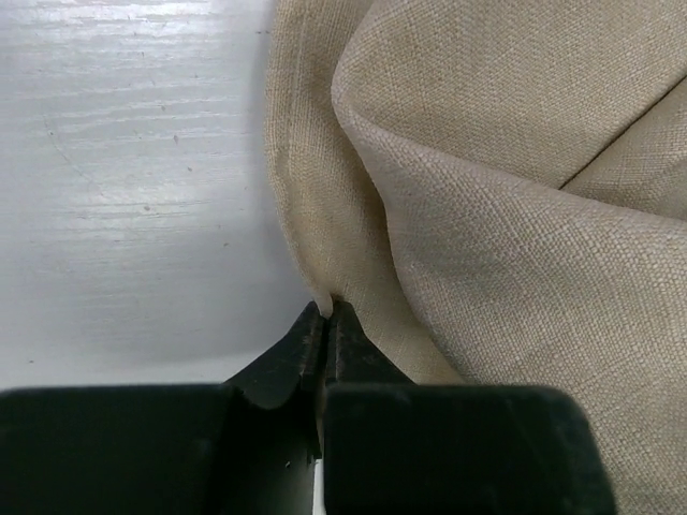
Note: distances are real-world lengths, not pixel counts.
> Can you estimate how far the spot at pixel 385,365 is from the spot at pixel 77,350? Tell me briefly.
11.7 centimetres
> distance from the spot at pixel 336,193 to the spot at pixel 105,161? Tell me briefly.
Roughly 6.6 centimetres.
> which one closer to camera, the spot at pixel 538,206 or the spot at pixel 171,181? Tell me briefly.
Looks like the spot at pixel 538,206.
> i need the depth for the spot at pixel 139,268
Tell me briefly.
Looks like 13.4 centimetres.
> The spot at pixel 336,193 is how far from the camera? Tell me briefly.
Close to 12.7 centimetres.
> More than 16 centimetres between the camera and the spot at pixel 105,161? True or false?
False.
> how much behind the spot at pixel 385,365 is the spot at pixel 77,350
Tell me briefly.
5.7 centimetres, approximately.
